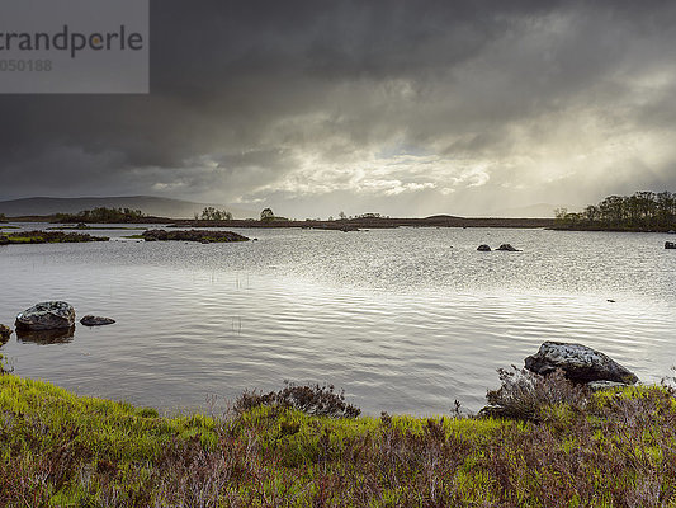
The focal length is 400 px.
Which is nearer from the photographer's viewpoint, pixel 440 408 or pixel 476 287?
pixel 440 408

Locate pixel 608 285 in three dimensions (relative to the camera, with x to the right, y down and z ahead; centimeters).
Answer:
(2076, 242, 3108)

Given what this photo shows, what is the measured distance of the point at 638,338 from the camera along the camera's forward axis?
1651cm

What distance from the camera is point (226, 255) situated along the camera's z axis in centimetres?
5443

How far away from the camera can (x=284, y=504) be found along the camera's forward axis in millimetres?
4252

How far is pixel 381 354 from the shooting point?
14127mm

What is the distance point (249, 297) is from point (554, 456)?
2153cm

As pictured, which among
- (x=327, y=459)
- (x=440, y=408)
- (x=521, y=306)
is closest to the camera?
(x=327, y=459)

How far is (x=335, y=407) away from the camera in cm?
907

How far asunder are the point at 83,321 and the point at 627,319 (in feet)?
83.7

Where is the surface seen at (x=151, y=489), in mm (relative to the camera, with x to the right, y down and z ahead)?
(-2002, 2529, 4344)

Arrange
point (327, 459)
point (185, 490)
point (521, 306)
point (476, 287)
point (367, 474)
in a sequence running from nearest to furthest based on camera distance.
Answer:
point (185, 490) < point (367, 474) < point (327, 459) < point (521, 306) < point (476, 287)

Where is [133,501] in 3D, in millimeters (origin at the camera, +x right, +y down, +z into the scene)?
(-2074, 2509, 4110)

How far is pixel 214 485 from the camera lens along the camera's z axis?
11.9ft

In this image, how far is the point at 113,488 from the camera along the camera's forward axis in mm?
4200

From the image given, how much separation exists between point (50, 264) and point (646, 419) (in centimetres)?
4825

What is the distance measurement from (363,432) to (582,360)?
27.3 ft

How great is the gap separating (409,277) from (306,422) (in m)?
26.9

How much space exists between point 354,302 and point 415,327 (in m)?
6.22

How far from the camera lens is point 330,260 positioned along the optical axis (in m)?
48.5

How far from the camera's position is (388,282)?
103 ft

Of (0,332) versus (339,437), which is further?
(0,332)

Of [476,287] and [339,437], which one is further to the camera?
[476,287]
